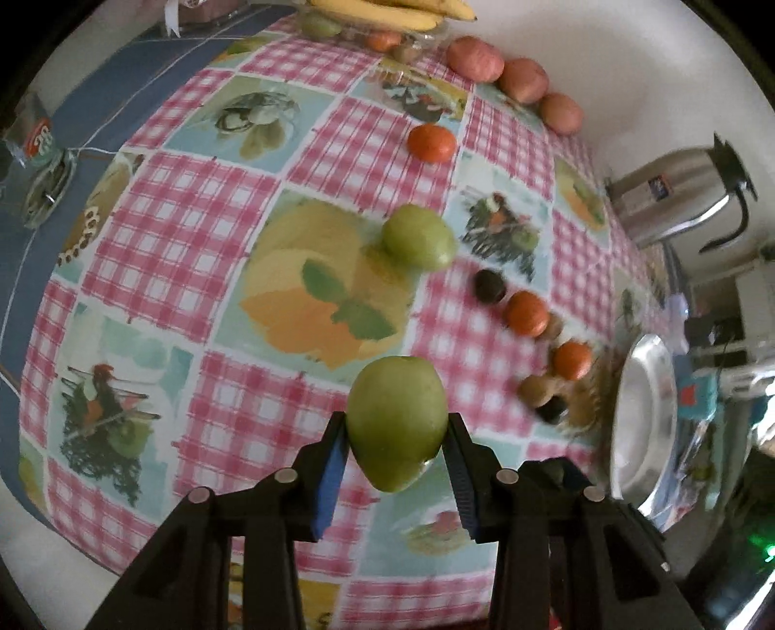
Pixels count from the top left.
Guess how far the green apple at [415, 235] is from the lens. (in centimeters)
Close to 16.5 centimeters.

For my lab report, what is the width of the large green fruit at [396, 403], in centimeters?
My estimate is 3.5 centimeters.

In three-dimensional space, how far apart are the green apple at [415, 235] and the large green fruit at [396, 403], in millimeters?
About 110 millimeters apart.

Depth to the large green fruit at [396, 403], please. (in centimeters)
About 9.3 centimeters.

